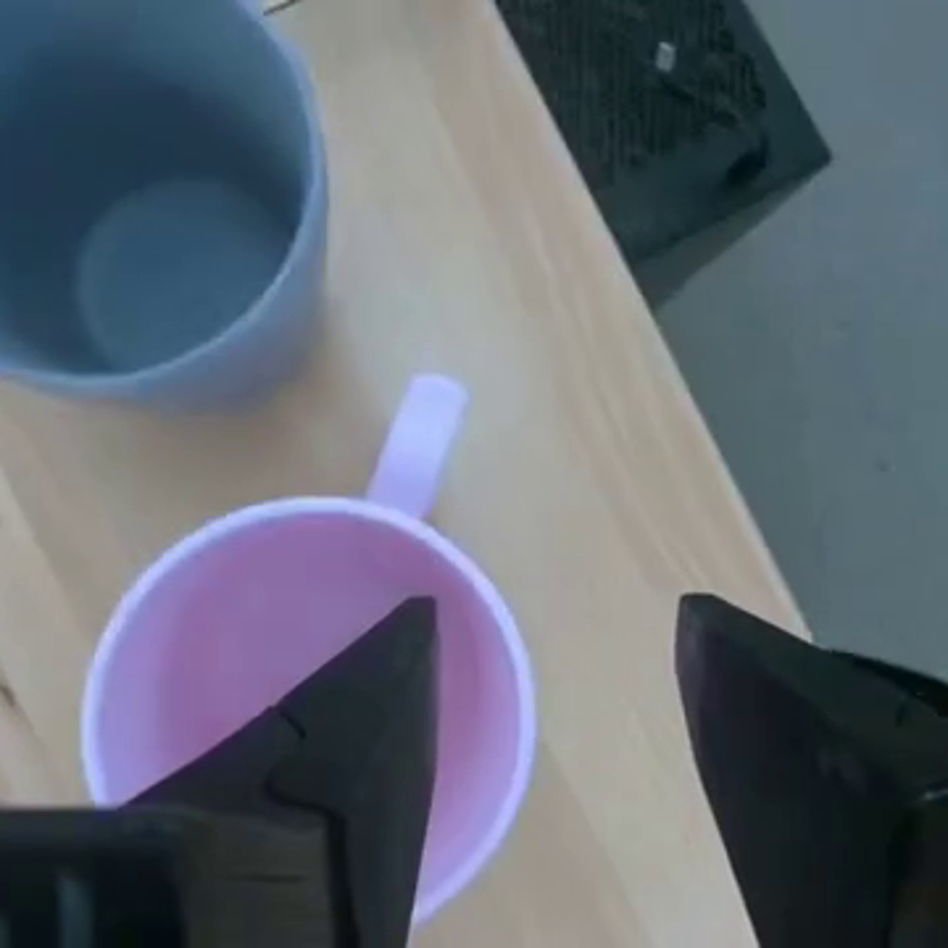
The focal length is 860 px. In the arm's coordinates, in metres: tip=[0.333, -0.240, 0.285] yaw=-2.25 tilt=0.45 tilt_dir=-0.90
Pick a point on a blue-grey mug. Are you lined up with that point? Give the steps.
Blue-grey mug: pixel (80, 183)
Spot straight below the gripper: (501, 598)
Offset right in the picture ≈ -0.103 m
Offset up in the picture ≈ 0.105 m
Picture right, in the arm's axes = (cos(yaw), sin(yaw)) = (cos(-2.25), sin(-2.25)) = (-0.628, -0.778)
Picture up, in the arm's axes = (-sin(yaw), cos(yaw)) = (0.778, -0.628)
Move = offset right · picture right + offset up · picture up = -0.103 · (-0.628, -0.778) + 0.105 · (0.778, -0.628) = (0.146, 0.014) m
New position = tip + move = (0.333, -0.240) + (0.146, 0.014) = (0.479, -0.226) m
Length of the move = √(0.146² + 0.014²) = 0.147 m
Lined up (within 0.02 m)? 0.147 ≥ 0.02, so no
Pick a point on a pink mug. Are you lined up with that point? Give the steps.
Pink mug: pixel (196, 628)
Spot straight below the gripper: (501, 598)
Offset right in the picture ≈ -0.064 m
Offset up in the picture ≈ -0.008 m
Picture right, in the arm's axes = (cos(yaw), sin(yaw)) = (cos(-2.25), sin(-2.25)) = (-0.628, -0.778)
Picture up, in the arm's axes = (-sin(yaw), cos(yaw)) = (0.778, -0.628)
Move = offset right · picture right + offset up · picture up = -0.064 · (-0.628, -0.778) + (-0.008) · (0.778, -0.628) = (0.034, 0.055) m
New position = tip + move = (0.333, -0.240) + (0.034, 0.055) = (0.367, -0.185) m
Length of the move = √(0.034² + 0.055²) = 0.065 m
Lined up (within 0.02 m)? 0.065 ≥ 0.02, so no
